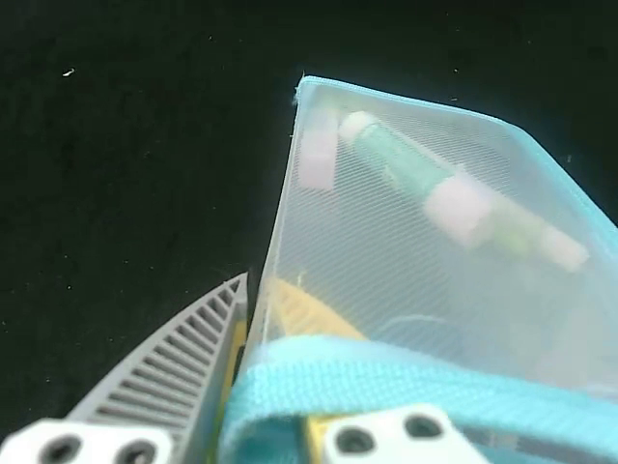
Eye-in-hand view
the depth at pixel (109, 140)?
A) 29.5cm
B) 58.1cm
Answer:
A
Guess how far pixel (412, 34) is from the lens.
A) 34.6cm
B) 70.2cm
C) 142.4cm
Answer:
A
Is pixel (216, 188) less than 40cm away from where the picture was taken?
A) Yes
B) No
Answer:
A
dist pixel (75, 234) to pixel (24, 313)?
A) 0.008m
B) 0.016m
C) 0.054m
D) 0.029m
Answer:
C
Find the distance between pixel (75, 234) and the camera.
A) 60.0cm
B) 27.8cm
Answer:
B
